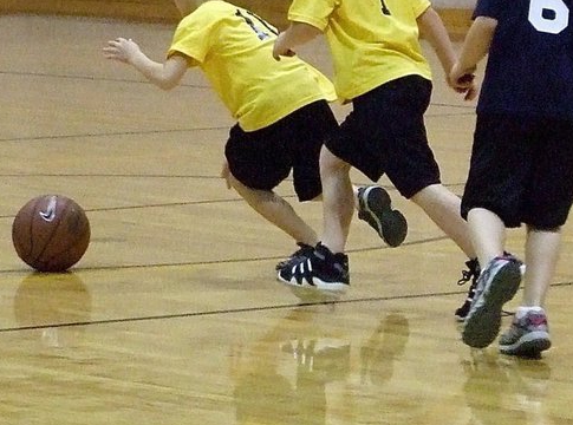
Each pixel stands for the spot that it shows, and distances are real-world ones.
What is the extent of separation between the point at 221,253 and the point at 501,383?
13.0 ft

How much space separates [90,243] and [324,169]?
5.42 feet

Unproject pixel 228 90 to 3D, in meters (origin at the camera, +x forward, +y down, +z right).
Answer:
(12.95, -0.43, -0.20)

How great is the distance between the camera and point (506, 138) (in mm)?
10241

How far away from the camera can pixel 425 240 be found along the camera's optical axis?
14.0 meters

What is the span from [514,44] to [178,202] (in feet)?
18.6

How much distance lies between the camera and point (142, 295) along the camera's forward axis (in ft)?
39.2

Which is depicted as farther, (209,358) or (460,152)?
(460,152)

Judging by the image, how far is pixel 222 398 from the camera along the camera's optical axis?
9.21 metres

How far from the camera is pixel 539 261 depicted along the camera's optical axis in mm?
10292

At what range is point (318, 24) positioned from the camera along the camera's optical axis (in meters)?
11.7

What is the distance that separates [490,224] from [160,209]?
5202mm

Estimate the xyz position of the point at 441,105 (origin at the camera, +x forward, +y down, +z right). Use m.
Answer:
(23.40, -0.68, 0.99)

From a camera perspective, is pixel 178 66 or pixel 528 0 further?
pixel 178 66

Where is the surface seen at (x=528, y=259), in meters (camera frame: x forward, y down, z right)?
(10.33, 0.13, 0.68)

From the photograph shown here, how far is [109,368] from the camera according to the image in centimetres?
983

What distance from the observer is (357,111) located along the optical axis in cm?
1191

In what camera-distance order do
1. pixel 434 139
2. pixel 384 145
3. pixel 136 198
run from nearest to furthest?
1. pixel 384 145
2. pixel 136 198
3. pixel 434 139

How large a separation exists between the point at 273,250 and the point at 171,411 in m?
4.75

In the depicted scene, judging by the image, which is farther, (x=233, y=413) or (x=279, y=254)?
(x=279, y=254)

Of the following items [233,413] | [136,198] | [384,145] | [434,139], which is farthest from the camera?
[434,139]

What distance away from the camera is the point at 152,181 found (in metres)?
17.0

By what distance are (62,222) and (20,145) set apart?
22.2 ft
